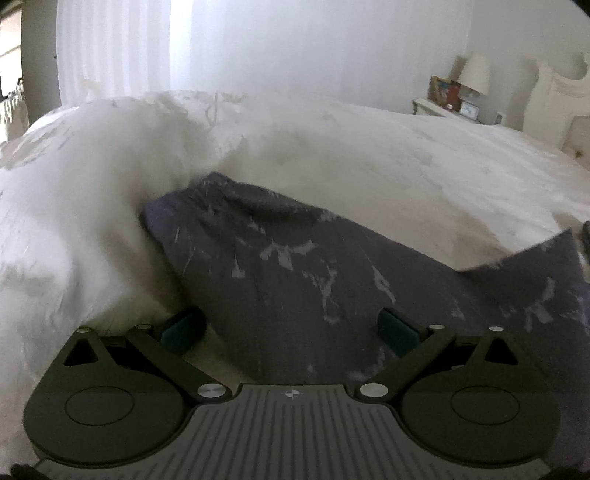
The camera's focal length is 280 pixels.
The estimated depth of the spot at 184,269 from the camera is 13.1 cm.
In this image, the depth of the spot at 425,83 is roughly 116.2 cm.
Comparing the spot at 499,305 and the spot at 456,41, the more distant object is the spot at 456,41.
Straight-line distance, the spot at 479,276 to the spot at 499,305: 2.9 cm.
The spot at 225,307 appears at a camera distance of 13.0 cm.
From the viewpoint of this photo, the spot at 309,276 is 15.8 cm away.
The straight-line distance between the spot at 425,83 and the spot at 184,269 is 156.8 cm.
